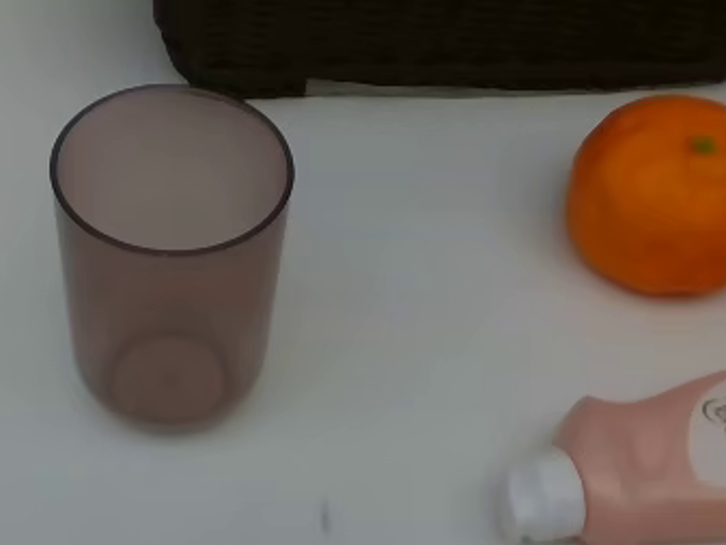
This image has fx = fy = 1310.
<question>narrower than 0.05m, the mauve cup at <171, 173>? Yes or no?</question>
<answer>no</answer>
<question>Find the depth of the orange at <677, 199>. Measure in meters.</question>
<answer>About 0.453m.</answer>
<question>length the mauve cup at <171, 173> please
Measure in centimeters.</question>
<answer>Best guess, 10.9cm.</answer>
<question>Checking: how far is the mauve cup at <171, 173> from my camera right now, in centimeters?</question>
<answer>Somewhere near 41.7cm.</answer>
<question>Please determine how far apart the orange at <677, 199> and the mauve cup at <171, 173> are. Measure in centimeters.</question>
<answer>I get 17.7cm.</answer>
